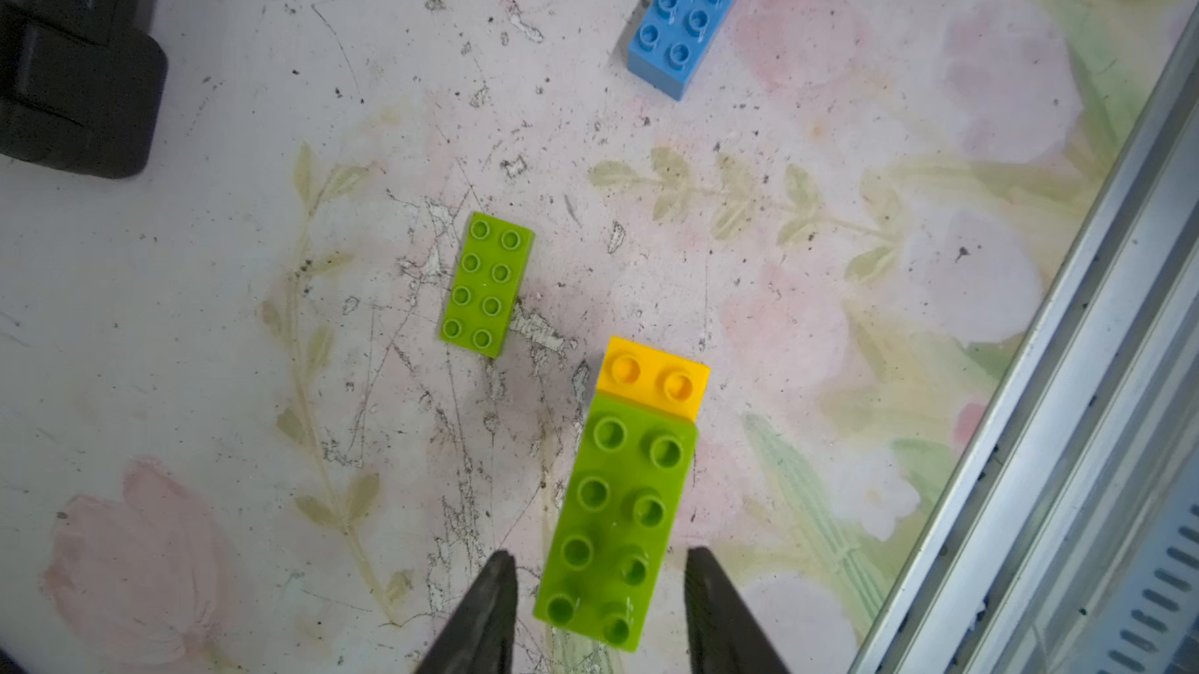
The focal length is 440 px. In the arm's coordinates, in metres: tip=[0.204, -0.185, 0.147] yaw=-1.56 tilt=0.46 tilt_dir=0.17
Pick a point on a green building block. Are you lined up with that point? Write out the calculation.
Green building block: pixel (633, 458)
Spot straight below the gripper: (607, 530)
Error right in the image: about 0.006 m
Error up in the image: about 0.018 m
Image right, in the arm's axes = (cos(yaw), sin(yaw)) = (cos(-1.56), sin(-1.56)) = (0.011, -1.000)
Image up, in the arm's axes = (-sin(yaw), cos(yaw)) = (1.000, 0.011)
Move = error right * image right + error up * image up = 0.006 * (0.011, -1.000) + 0.018 * (1.000, 0.011) = (0.018, -0.006) m
New position = tip + move = (0.204, -0.185) + (0.018, -0.006) = (0.222, -0.191) m
Length of the move = sqrt(0.018^2 + (-0.006)^2) = 0.019 m
Lined up (within 0.02 m)? 0.019 < 0.02, so yes
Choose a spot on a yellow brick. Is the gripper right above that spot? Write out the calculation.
Yellow brick: pixel (646, 376)
Spot straight below the gripper: (607, 530)
Error right in the image: about 0.010 m
Error up in the image: about 0.037 m
Image right, in the arm's axes = (cos(yaw), sin(yaw)) = (cos(-1.56), sin(-1.56)) = (0.011, -1.000)
Image up, in the arm's axes = (-sin(yaw), cos(yaw)) = (1.000, 0.011)
Move = error right * image right + error up * image up = 0.010 * (0.011, -1.000) + 0.037 * (1.000, 0.011) = (0.037, -0.010) m
New position = tip + move = (0.204, -0.185) + (0.037, -0.010) = (0.241, -0.195) m
Length of the move = sqrt(0.037^2 + (-0.010)^2) = 0.038 m
Lined up (within 0.02 m)? 0.038 >= 0.02, so no
